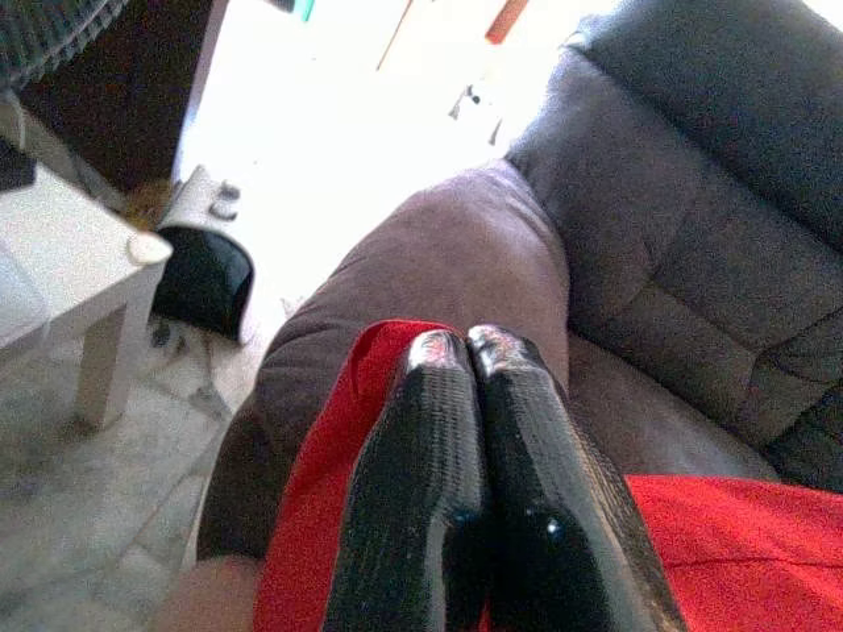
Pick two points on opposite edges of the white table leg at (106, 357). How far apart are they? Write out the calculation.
Real span ≈ 6.9 cm
Opposite edges: (83, 355), (138, 362)
Apparent span = √((138 - 83)² + (362 - 355)²) = 55 px
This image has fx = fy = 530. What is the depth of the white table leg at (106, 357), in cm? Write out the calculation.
Distance = focal length × real span / apparent span = 530 × 6.9 / 55 = 66.5 cm
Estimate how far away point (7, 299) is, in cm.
43.6
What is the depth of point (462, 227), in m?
0.53
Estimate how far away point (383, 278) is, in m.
0.41
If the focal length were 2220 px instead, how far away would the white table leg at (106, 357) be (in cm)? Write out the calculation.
Distance = focal length × real span / apparent span = 2220 × 6.9 / 55 = 278.5 cm
